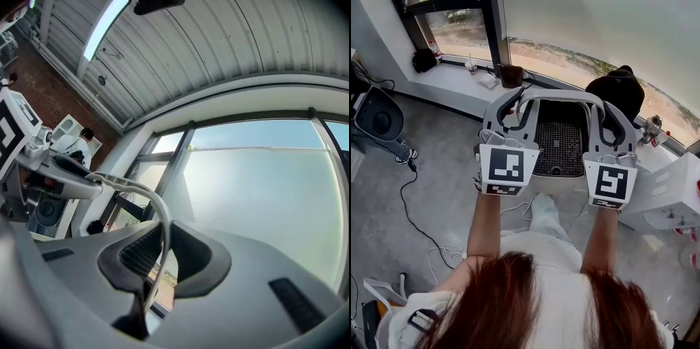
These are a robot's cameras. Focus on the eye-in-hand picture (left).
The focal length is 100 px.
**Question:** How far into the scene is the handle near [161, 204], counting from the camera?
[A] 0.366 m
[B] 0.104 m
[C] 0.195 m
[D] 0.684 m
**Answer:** [B] 0.104 m

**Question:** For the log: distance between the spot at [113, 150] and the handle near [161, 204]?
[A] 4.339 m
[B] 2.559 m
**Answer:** [B] 2.559 m

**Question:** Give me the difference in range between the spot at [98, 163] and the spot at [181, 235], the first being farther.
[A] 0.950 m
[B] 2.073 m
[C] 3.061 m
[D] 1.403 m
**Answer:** [B] 2.073 m

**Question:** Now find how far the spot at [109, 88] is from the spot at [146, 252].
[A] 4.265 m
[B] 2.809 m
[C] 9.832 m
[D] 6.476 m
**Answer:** [B] 2.809 m

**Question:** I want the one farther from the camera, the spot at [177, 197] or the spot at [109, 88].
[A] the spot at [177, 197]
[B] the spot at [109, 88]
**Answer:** [B] the spot at [109, 88]

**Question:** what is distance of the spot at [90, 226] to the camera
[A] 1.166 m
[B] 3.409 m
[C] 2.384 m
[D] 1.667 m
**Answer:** [A] 1.166 m

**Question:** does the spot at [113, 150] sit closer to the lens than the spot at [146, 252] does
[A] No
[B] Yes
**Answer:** [A] No

